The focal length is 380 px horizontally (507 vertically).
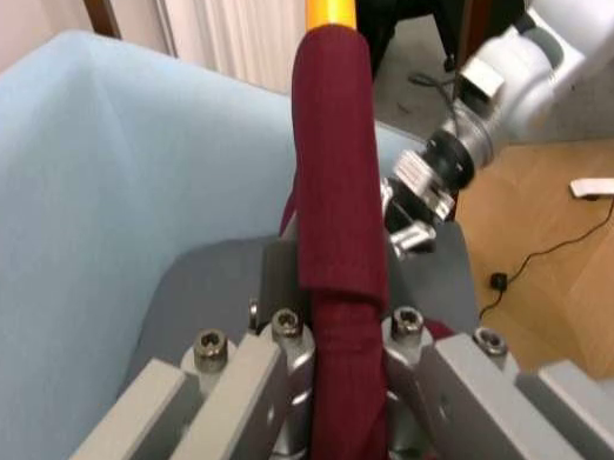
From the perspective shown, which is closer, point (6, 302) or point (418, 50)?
point (6, 302)

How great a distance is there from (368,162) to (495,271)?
3.959 feet

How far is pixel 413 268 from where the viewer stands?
0.681 metres

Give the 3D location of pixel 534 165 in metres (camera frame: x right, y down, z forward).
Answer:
(0.824, -0.175, 1.425)

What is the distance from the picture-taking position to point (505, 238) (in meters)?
1.247

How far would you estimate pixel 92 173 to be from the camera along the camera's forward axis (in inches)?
24.14

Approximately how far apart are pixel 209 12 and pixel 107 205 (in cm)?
69.1

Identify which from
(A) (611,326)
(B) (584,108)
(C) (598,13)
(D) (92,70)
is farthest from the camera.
(B) (584,108)

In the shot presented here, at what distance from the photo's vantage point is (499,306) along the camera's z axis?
3.642 ft

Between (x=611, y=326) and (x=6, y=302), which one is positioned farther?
(x=611, y=326)

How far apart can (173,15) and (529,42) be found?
0.998 metres

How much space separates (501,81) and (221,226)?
0.533 metres

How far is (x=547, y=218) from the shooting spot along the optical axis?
4.186 ft

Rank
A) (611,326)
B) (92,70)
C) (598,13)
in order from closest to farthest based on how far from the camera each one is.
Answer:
1. (598,13)
2. (92,70)
3. (611,326)

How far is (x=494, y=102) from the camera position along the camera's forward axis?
48.0 cm

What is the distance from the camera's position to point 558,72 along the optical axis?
47.5 cm

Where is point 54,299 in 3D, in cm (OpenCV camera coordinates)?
(-36.6, 7.6, 52.5)

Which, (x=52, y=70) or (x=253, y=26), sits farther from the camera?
(x=253, y=26)

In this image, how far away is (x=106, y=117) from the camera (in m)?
0.646

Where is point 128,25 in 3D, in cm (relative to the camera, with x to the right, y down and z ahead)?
(-47.6, -41.0, 98.7)

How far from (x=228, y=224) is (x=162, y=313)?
0.186 meters

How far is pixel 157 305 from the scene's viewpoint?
0.730 m

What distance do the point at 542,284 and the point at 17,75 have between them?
1305 millimetres
